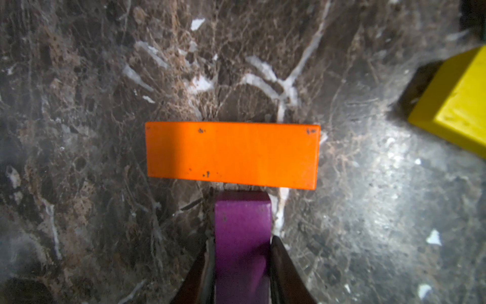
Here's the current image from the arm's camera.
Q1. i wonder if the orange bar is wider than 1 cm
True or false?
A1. True.

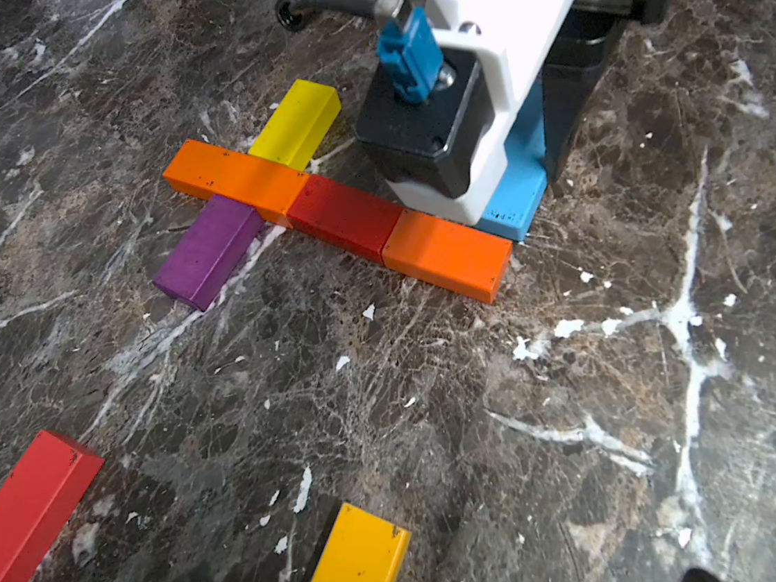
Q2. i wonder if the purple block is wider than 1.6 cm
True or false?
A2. True.

